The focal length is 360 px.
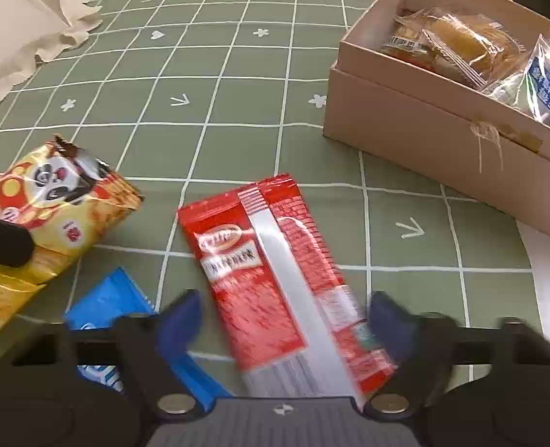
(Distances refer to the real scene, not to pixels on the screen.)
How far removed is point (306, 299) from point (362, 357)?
0.114ft

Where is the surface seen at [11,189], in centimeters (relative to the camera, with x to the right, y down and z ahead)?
(-13.1, -1.6, 14.5)

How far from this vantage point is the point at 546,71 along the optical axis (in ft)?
0.588

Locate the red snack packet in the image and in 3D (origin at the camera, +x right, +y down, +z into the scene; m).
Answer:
(279,277), at (0.002, 0.024, 0.159)

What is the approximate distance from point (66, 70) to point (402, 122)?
0.972 feet

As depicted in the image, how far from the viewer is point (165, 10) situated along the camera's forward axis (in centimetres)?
32.7

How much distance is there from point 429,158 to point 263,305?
0.124 m

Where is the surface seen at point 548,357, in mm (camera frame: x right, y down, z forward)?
(65, 33, 64)

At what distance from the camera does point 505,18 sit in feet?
0.785

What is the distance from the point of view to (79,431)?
45mm

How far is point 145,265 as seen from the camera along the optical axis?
6.91 inches

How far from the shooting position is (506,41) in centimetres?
20.6

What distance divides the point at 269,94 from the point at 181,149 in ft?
0.248

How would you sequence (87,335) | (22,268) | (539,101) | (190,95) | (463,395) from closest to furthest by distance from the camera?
1. (463,395)
2. (87,335)
3. (22,268)
4. (539,101)
5. (190,95)

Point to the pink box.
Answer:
(483, 146)

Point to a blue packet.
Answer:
(118,311)

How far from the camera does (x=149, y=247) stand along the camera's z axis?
18.1 cm

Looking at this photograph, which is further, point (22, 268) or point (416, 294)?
point (416, 294)

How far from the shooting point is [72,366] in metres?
0.066

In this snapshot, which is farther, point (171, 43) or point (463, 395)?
point (171, 43)
